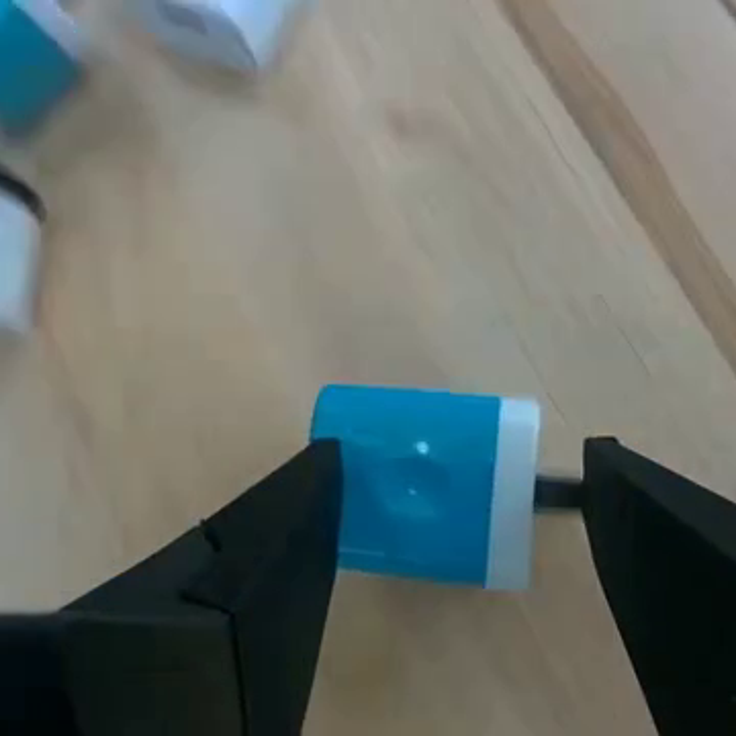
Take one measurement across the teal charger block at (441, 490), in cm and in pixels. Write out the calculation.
Physical span ≈ 3.2 cm
Opposite edges: (433, 581), (451, 392)
Apparent span = √((451 − 433)² + (581 − 392)²) = 190 px
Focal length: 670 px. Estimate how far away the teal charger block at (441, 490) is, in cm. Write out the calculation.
Distance from the camera = focal length × physical span / apparent span = 670 × 3.2 / 190 = 11.3 cm
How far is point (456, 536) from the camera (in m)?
0.111
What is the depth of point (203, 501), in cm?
14.6
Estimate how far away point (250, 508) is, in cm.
8.0
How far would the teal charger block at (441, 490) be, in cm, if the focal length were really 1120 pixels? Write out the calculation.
Distance from the camera = focal length × physical span / apparent span = 1120 × 3.2 / 190 = 18.9 cm
